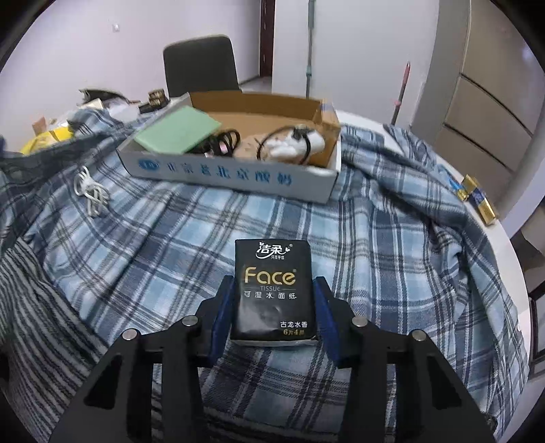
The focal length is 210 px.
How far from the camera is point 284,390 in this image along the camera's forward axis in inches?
3.87

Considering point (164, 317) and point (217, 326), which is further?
point (164, 317)

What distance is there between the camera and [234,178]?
0.187 m

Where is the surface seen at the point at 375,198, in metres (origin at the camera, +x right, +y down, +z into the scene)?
(0.107, -0.030, 0.195)

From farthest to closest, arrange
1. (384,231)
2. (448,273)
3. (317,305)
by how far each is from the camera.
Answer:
(384,231) → (448,273) → (317,305)

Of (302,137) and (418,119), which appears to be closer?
(302,137)

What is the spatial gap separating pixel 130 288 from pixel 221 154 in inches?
6.15

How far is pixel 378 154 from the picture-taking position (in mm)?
234

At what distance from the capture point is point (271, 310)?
0.106 m

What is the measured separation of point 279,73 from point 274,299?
142.8 cm

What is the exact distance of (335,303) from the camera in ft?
0.305

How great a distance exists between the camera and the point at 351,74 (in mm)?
934

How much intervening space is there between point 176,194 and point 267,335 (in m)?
0.159

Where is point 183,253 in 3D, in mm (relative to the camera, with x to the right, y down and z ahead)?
(-70, 20, 156)

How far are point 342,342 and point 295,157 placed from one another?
15.9 centimetres

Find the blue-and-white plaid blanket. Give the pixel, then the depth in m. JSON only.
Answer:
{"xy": [170, 238], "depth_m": 0.163}

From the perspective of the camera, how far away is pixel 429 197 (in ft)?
0.524

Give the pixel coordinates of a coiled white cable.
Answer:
(91, 194)

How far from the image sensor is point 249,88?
281.2cm
